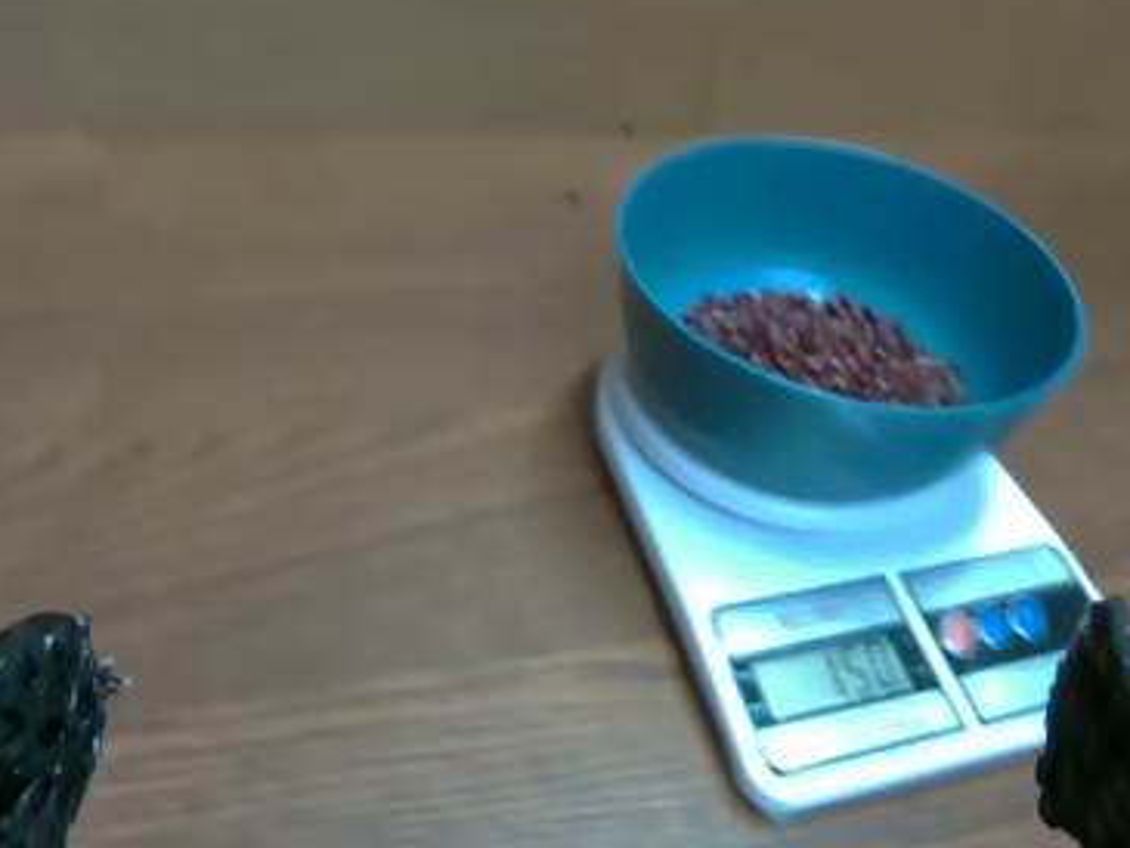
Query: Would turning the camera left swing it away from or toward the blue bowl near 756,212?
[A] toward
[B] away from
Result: [B] away from
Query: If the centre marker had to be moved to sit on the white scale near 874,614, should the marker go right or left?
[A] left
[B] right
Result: [B] right
